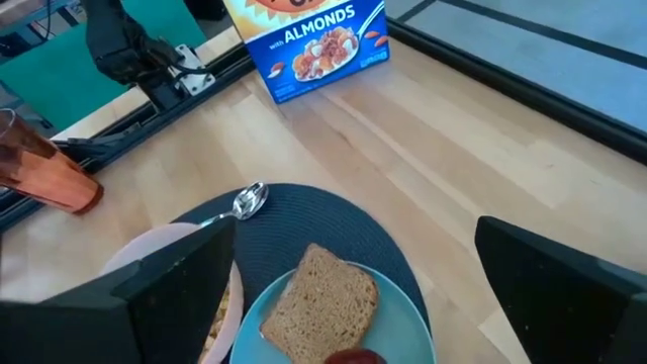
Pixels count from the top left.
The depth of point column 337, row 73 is 51.8 centimeters.
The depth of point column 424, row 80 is 48.0 centimeters.
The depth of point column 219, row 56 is 62.7 centimeters.
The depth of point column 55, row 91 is 154.8 centimeters.
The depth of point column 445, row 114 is 43.4 centimeters.
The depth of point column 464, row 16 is 191.5 centimeters.
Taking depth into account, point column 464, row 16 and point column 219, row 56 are 180.1 centimeters apart.
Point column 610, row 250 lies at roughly 29.7 centimeters from the camera.
